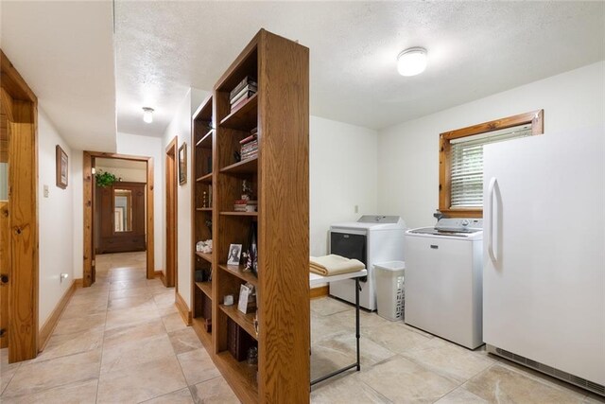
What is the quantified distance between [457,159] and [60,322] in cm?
462

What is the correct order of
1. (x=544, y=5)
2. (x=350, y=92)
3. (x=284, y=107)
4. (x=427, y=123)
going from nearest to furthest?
1. (x=284, y=107)
2. (x=544, y=5)
3. (x=350, y=92)
4. (x=427, y=123)

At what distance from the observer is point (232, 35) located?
1974 millimetres

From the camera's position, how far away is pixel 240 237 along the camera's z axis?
7.16ft

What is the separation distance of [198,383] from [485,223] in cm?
240

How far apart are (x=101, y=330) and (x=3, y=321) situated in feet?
2.28

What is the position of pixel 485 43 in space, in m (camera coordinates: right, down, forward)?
(1.34, -1.16, 2.09)

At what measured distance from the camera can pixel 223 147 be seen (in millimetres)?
2125

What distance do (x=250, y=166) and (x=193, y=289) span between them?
1561mm

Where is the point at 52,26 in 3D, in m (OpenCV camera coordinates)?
(-1.18, -0.83, 1.34)

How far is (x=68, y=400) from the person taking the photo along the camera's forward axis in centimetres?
171

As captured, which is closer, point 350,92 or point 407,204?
point 350,92

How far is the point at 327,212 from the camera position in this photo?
3871 millimetres

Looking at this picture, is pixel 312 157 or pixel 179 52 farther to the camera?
pixel 312 157

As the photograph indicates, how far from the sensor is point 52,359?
7.11 feet

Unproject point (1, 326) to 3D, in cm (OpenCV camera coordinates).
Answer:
(-239, 99, 226)

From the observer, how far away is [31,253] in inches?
84.0

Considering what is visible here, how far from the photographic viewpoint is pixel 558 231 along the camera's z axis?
1892 mm

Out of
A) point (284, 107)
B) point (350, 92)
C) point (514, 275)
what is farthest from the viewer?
point (350, 92)

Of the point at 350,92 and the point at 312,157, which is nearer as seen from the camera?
the point at 350,92

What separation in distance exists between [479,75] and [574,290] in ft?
6.15

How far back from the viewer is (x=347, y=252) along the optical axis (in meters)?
3.46

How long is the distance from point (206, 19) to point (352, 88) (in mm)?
1551
